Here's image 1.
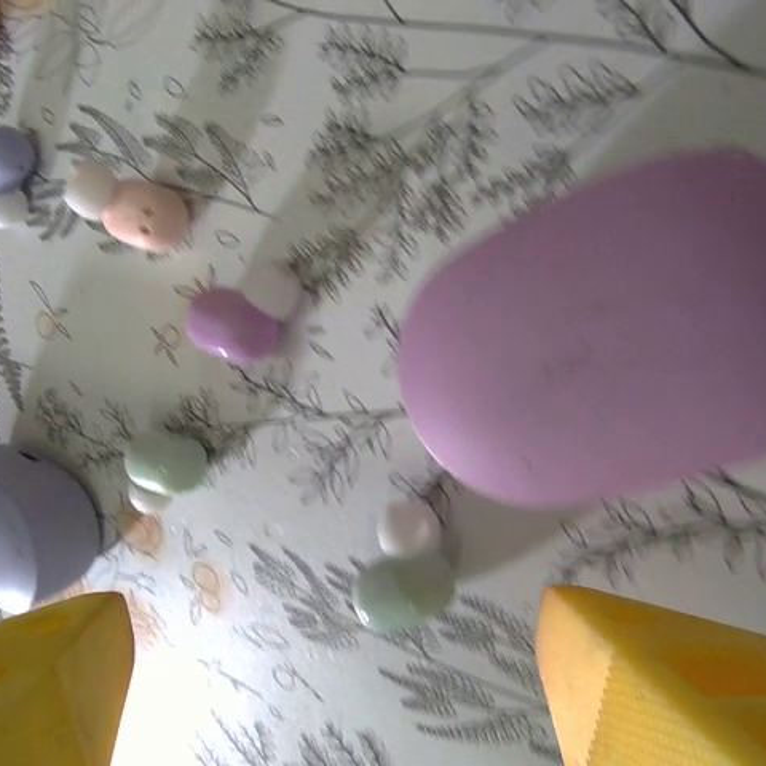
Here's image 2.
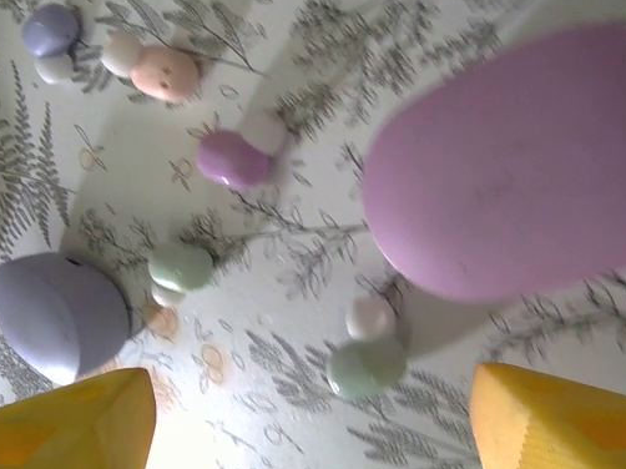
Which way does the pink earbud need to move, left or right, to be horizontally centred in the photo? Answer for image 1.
right
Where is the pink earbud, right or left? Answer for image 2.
left
